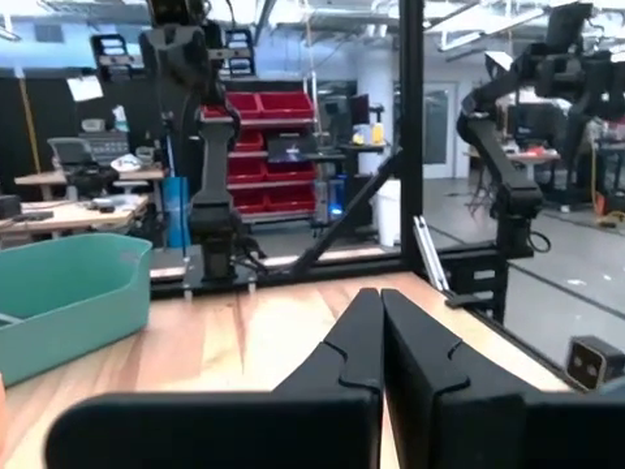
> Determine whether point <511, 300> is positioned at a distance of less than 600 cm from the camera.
yes
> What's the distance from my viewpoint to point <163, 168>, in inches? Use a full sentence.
From the viewpoint of this photo, point <163, 168> is 184 in away.
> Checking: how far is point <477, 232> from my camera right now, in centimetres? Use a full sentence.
Measured from the camera, point <477, 232> is 397 cm away.
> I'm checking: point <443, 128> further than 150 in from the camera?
yes
